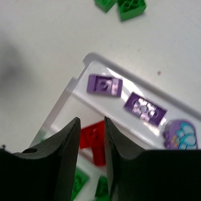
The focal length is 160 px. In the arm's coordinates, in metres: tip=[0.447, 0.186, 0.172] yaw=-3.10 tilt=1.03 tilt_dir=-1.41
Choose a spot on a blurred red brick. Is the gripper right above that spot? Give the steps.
Blurred red brick: at (94, 136)
Spot straight below the gripper: (111, 123)
Offset right in the image ≈ -0.021 m
Offset up in the image ≈ -0.021 m
Image right, in the arm's axes = (cos(yaw), sin(yaw)) = (cos(-3.10), sin(-3.10)) = (-0.999, -0.042)
Image up, in the arm's axes = (-sin(yaw), cos(yaw)) = (0.042, -0.999)
Move = offset right · image right + offset up · image up = -0.021 · (-0.999, -0.042) + (-0.021) · (0.042, -0.999) = (0.020, 0.022) m
Target = tip + move = (0.447, 0.186) + (0.020, 0.022) = (0.467, 0.208) m
Distance to move = √(0.020² + 0.022²) = 0.030 m
Lined up (within 0.02 m)? 0.030 ≥ 0.02, so no
